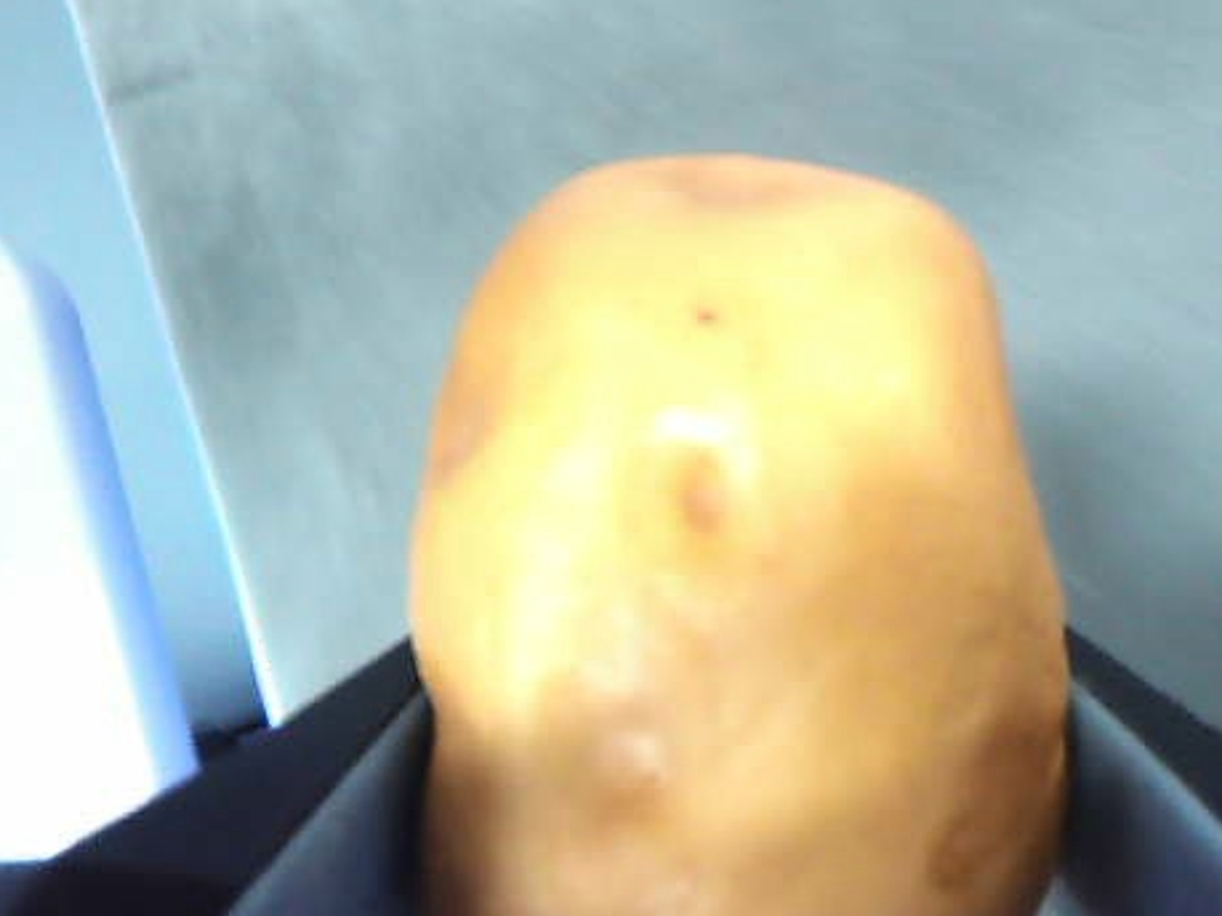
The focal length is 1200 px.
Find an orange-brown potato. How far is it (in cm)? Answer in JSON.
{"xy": [744, 619], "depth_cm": 9.8}
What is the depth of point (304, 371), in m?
0.26
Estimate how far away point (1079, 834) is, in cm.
12.5
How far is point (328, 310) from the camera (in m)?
0.26
